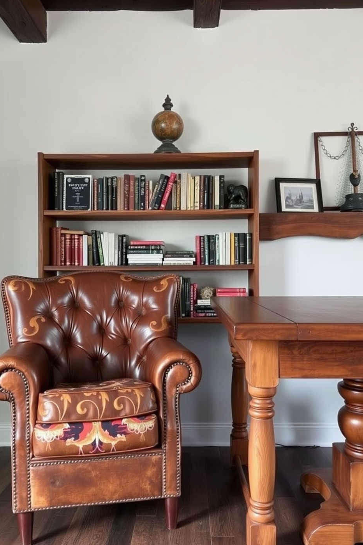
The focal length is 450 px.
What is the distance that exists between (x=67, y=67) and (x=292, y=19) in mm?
1371

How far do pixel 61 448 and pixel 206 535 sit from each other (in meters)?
0.62

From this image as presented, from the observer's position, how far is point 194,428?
264 centimetres

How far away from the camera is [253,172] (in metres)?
2.44

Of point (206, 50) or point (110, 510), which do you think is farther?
point (206, 50)

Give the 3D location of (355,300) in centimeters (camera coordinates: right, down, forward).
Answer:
(79, 13, 204)

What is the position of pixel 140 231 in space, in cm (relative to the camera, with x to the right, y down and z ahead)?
(-24, -24, 267)

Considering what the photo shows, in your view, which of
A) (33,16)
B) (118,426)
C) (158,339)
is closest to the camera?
(118,426)

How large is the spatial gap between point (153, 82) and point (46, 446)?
2.09 meters

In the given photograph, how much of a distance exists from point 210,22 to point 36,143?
124cm

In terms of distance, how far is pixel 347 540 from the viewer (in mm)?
1529

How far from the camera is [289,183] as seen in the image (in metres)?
2.62

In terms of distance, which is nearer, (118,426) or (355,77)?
(118,426)

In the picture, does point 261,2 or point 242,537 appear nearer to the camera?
point 242,537

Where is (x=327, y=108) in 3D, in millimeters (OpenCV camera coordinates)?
(866, -971, 2678)

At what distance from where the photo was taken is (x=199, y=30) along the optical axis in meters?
2.69

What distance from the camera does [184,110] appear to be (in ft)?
8.77

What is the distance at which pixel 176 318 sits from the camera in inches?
81.5

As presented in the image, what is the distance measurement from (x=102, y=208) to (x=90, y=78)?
2.74 ft

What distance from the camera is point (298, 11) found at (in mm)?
2697

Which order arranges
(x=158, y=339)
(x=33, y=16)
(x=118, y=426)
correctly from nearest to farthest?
1. (x=118, y=426)
2. (x=158, y=339)
3. (x=33, y=16)

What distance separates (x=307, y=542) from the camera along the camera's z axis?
1525mm

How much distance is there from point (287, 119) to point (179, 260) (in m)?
1.07
